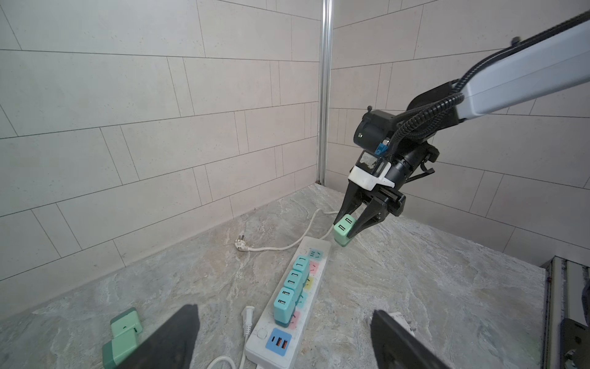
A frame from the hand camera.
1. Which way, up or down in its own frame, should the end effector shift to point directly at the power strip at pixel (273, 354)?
For pointing at the power strip at pixel (273, 354), the required vertical shift in gripper coordinates is down.
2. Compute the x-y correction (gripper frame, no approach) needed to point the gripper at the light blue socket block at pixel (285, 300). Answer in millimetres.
You'd move 2 mm to the left and 219 mm down.
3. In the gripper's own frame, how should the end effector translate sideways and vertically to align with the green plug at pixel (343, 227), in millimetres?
The alignment correction needed for the green plug at pixel (343, 227) in the gripper's frame is 100 mm to the right and 129 mm down.
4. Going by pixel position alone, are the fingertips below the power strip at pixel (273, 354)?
No.
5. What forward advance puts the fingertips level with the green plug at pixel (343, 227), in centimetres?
23.9 cm in the pointing direction.
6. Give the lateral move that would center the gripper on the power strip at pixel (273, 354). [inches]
Probably 0.8 in to the left.
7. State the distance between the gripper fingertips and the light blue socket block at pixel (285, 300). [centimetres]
27.7 cm in a straight line.
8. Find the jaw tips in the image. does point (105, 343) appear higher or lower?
In the image, point (105, 343) appears lower than the jaw tips.
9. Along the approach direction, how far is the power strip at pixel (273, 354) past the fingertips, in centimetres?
11.8 cm from the fingertips.
